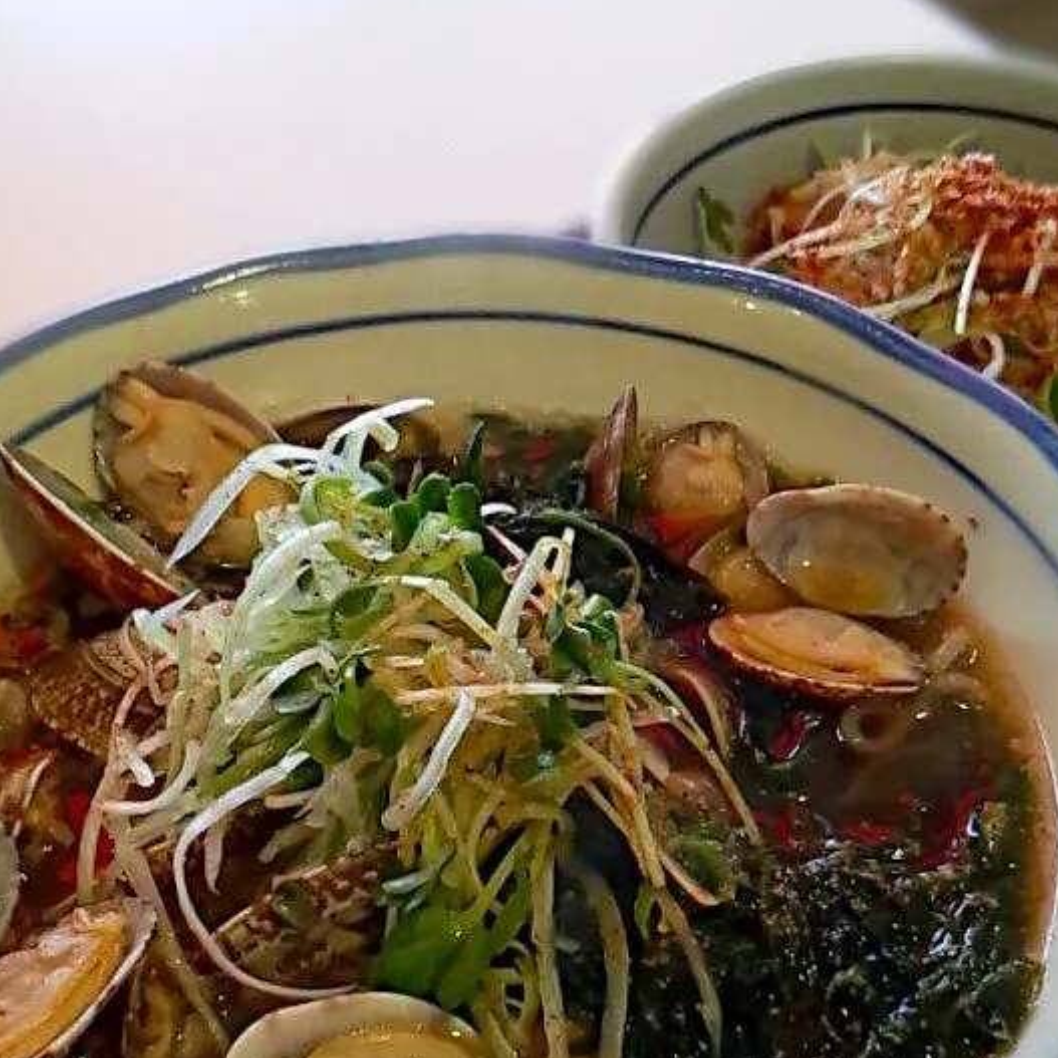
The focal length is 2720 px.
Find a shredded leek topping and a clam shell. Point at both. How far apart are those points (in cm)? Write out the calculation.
Shredded leek topping: at (408, 745), depth ≈ 41.3 cm
Clam shell: at (302, 1042), depth ≈ 40.3 cm
Difference across the image ≈ 4.6 cm
Depth difference = 41.3 - 40.3 = 1.0 cm
Straight-line distance = √(difference across the image² + depth difference²) = √(4.6² + 1.0²) = 4.7 cm
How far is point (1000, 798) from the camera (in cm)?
44.1
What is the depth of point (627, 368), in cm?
48.4
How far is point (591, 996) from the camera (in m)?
0.415
